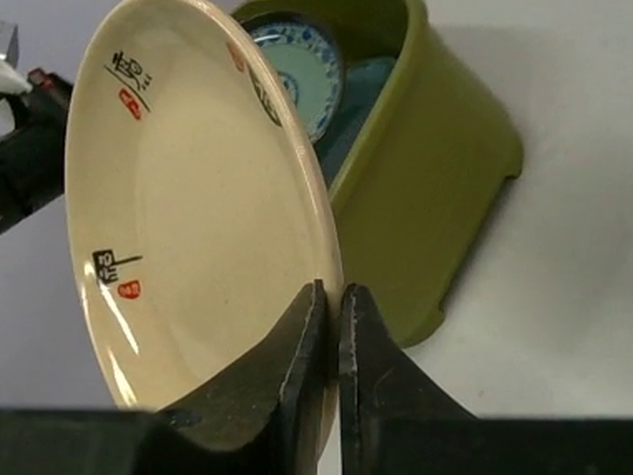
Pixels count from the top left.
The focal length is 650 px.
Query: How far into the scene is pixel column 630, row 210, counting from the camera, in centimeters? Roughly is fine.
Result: 44 centimeters
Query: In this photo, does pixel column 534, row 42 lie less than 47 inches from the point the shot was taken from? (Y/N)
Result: Y
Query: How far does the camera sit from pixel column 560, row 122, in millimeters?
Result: 517 millimeters
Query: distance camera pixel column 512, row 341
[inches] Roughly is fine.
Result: 18 inches
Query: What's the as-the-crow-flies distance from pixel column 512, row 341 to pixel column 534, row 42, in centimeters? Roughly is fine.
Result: 28 centimeters
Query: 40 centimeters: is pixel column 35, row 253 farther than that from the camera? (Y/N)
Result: Y
